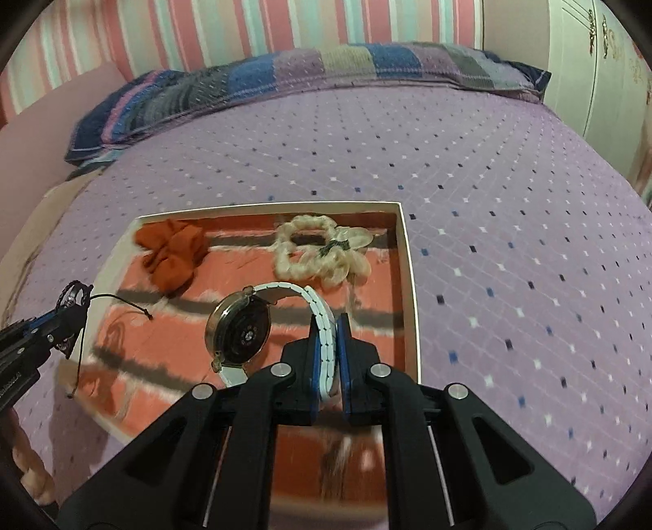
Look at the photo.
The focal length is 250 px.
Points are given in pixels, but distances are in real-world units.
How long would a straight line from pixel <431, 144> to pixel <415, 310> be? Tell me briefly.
approx 323 mm

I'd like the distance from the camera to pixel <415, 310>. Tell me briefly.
About 152 mm.

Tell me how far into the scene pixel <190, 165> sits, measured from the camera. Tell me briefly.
Roughly 421 mm from the viewpoint.

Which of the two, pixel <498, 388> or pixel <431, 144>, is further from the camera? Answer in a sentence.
It's pixel <431, 144>.

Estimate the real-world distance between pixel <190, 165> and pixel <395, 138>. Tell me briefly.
Looks like 385 mm.

